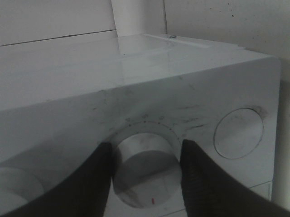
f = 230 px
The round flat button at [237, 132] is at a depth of 6in.
